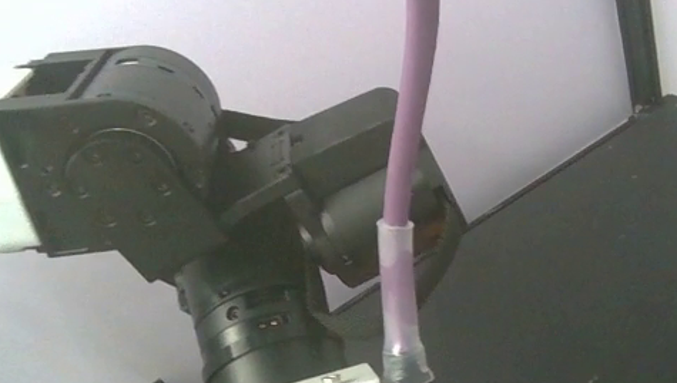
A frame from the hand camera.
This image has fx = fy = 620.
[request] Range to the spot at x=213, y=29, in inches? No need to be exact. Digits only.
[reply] 24
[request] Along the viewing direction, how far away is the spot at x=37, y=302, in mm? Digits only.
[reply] 637
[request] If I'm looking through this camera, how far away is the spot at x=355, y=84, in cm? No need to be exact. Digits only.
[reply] 68
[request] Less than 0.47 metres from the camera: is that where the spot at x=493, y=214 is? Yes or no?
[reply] No
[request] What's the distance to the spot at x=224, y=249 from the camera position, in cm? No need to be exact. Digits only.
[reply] 23
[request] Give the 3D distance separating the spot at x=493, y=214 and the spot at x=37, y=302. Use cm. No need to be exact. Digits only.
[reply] 51
